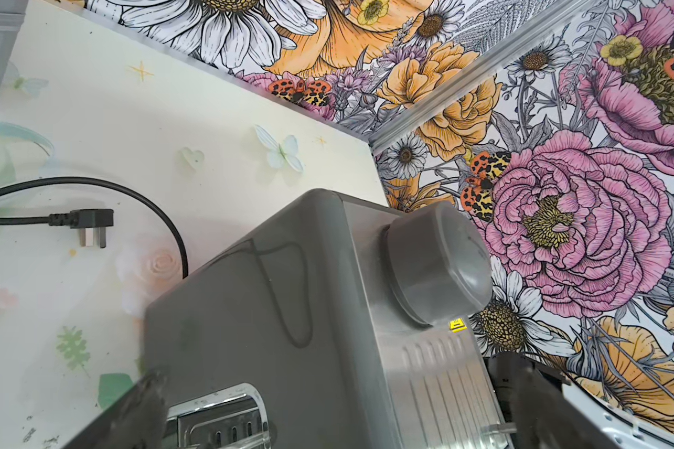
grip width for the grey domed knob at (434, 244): 6.6 centimeters
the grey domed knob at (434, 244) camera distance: 21.9 centimeters
